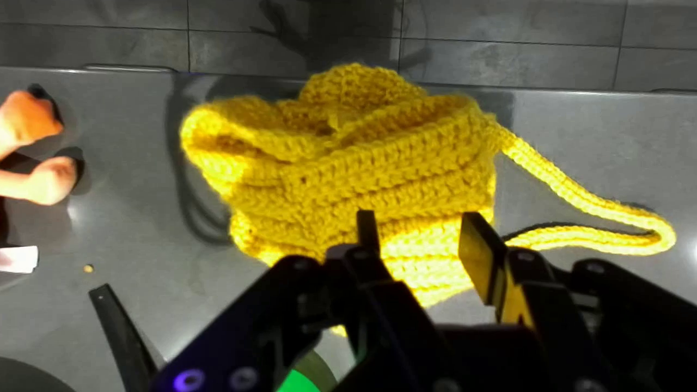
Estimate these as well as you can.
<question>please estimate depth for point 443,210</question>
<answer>Relative to the camera, point 443,210 sits at a depth of 0.19m.</answer>
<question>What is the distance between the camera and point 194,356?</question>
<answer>Measured from the camera, point 194,356 is 0.08m away.</answer>
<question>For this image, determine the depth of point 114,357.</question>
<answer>Relative to the camera, point 114,357 sits at a depth of 0.29m.</answer>
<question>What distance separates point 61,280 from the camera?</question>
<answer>The range from the camera to point 61,280 is 0.29m.</answer>
